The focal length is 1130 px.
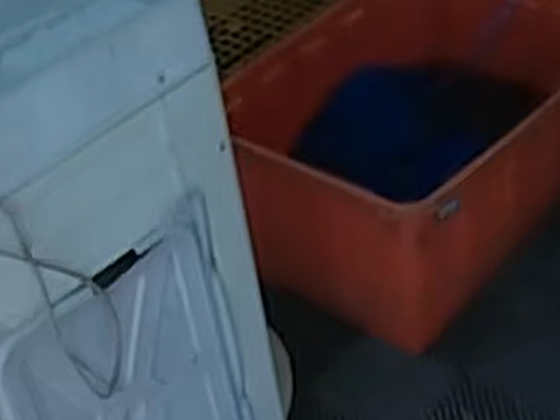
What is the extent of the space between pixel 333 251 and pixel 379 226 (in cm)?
11.2

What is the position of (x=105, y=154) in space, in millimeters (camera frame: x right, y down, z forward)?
(-182, -58, 1192)

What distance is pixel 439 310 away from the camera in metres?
1.885

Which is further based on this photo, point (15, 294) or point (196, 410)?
point (196, 410)

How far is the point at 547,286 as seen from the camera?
2.078m

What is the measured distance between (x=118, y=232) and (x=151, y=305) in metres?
0.121

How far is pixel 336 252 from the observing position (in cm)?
182.5

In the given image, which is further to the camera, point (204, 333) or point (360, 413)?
point (360, 413)

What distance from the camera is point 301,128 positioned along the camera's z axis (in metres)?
2.245

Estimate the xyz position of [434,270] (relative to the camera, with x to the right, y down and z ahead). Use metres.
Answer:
(0.247, 0.097, 1.798)

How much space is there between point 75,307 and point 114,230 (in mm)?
92

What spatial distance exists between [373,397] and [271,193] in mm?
389

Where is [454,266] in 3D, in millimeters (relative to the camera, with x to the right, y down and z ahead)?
(284, 91, 1822)

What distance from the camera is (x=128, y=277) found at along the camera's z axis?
126.6 cm

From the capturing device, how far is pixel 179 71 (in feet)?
4.055

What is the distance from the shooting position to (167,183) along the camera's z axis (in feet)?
4.189

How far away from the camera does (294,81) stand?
2.188 meters

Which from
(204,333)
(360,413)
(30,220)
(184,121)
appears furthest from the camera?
(360,413)

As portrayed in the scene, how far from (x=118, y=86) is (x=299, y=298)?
82.5cm

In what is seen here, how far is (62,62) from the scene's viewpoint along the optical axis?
112.6 centimetres

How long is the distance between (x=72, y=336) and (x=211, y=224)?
0.225 meters

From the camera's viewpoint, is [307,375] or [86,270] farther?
[307,375]

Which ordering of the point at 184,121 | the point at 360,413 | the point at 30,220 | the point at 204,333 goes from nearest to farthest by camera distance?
the point at 30,220
the point at 184,121
the point at 204,333
the point at 360,413
